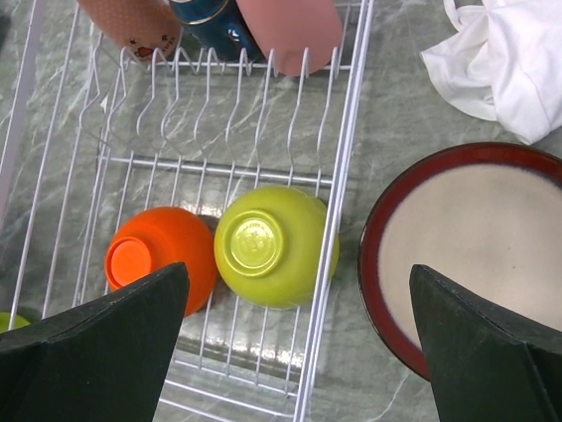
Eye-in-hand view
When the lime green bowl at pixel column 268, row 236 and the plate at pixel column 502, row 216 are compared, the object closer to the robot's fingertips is the lime green bowl.
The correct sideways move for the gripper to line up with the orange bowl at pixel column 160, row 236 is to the left.
